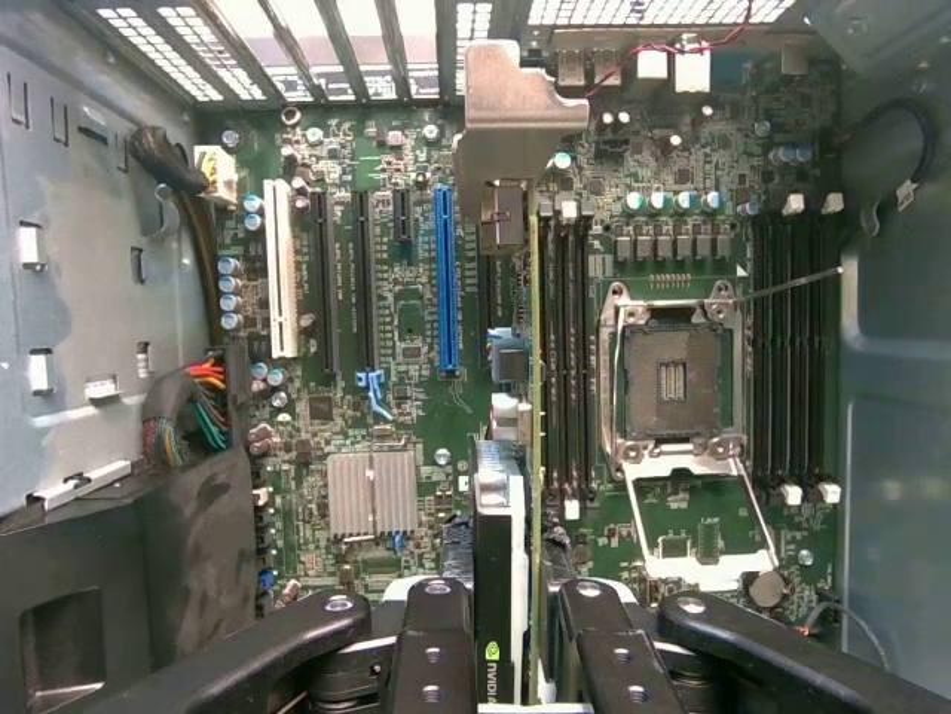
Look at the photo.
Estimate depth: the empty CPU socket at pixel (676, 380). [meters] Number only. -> 0.306
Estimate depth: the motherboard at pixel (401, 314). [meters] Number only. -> 0.300
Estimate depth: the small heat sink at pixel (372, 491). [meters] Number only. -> 0.301
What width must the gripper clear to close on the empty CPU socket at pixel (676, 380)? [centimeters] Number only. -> 4.9
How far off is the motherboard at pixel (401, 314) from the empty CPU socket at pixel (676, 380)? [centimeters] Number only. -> 14.7
